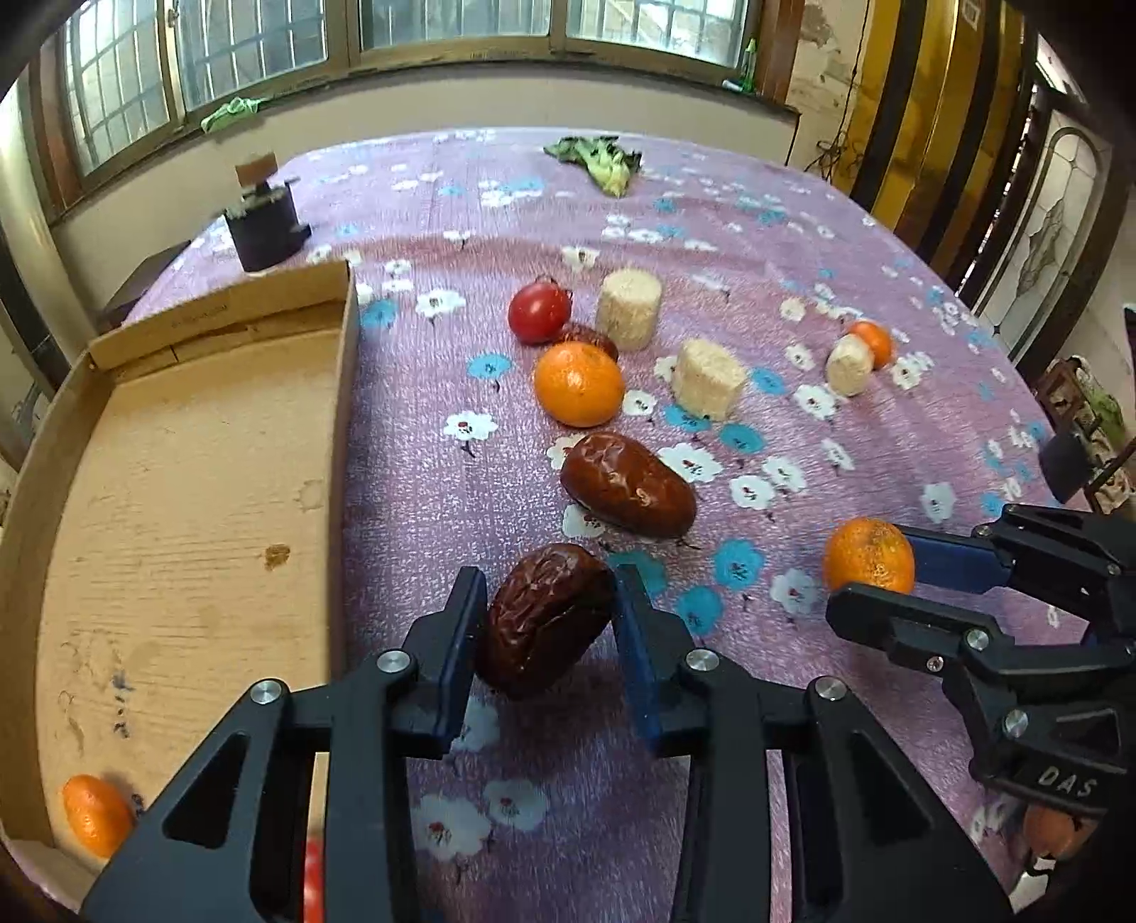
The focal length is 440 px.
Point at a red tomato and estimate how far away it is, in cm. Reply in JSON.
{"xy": [542, 306], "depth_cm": 19.6}
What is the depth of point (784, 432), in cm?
18.8
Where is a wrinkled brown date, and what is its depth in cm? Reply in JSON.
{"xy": [554, 603], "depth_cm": 10.1}
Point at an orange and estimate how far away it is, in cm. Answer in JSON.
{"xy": [577, 383], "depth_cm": 16.3}
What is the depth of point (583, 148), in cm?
39.0
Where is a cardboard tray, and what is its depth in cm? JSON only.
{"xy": [199, 427], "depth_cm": 16.8}
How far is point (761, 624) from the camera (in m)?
0.13
